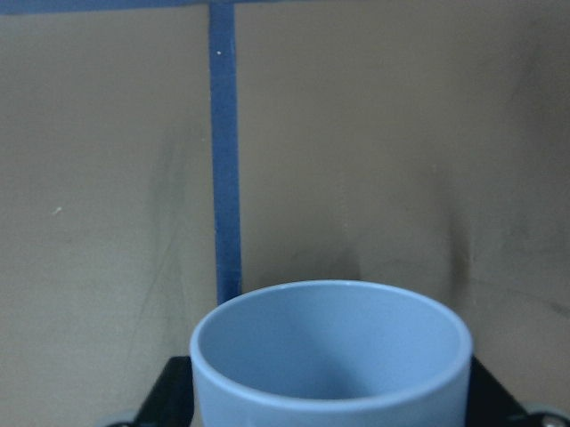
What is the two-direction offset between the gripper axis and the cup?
The offset is 0.1 cm to the left and 0.7 cm up.
